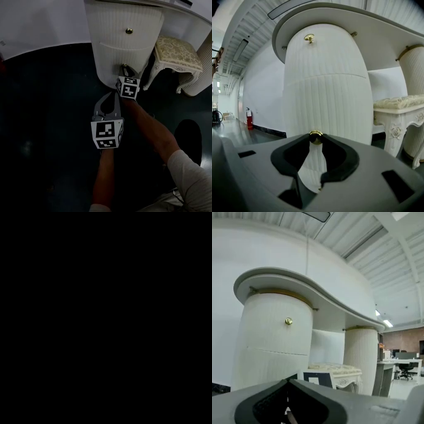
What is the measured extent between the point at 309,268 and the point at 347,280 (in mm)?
862

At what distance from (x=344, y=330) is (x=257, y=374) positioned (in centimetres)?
79.8

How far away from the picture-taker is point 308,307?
0.435 meters

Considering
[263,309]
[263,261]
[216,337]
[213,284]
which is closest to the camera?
[263,309]

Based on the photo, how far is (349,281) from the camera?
6.127ft

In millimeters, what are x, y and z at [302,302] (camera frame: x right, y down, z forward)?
(-63, -69, 399)

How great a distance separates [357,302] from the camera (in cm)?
179.2

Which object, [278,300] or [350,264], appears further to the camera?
[350,264]

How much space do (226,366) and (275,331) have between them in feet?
2.155

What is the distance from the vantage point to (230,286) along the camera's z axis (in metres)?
0.613

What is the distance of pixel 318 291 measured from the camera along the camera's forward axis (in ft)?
1.313

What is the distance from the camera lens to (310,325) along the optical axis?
1.402 feet

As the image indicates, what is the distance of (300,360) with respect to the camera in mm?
332

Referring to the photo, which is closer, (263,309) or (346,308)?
(263,309)

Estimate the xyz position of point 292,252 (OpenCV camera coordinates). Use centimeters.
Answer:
(-30.4, -98.9, 123.0)

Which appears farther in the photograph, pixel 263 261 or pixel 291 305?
pixel 263 261

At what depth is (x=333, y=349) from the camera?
1.122 metres

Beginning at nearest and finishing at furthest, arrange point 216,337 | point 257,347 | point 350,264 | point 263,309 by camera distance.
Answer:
point 257,347 → point 263,309 → point 216,337 → point 350,264

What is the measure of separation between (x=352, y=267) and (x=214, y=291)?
2.699 metres

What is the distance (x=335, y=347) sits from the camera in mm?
1155

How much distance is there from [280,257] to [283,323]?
1.168 meters

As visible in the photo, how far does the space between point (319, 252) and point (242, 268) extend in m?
1.352

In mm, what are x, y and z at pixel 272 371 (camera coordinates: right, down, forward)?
(-141, 176, 242)
